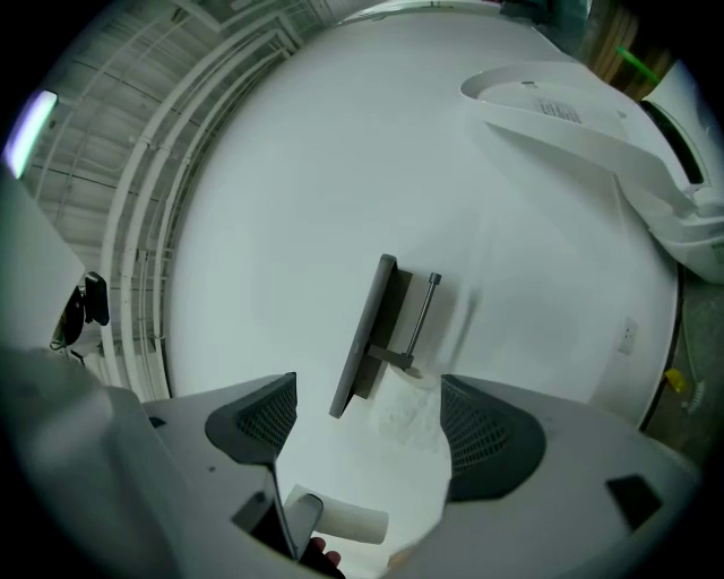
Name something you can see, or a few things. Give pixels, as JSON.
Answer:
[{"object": "holder", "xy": [372, 336]}, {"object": "tube", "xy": [342, 524]}]

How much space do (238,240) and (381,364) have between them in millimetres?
638

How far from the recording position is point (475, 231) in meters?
0.30

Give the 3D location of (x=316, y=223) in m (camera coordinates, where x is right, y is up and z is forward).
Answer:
(-0.129, 0.178, 0.418)

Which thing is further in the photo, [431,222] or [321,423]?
[321,423]

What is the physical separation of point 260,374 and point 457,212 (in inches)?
27.77

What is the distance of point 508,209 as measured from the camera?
0.28m

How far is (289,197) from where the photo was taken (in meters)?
0.46

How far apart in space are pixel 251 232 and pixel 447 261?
1.975 ft

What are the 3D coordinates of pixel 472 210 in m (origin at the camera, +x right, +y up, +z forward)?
(0.222, 0.168, 0.301)

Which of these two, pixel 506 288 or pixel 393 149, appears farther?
pixel 393 149

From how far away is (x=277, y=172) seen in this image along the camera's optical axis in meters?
0.49

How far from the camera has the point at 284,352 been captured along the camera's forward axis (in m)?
0.44

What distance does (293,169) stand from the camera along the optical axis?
46.2 centimetres

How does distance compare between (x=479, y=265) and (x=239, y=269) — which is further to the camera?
(x=239, y=269)

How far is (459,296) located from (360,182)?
353 mm

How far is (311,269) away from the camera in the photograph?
0.41 m

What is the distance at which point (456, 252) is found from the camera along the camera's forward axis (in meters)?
0.31
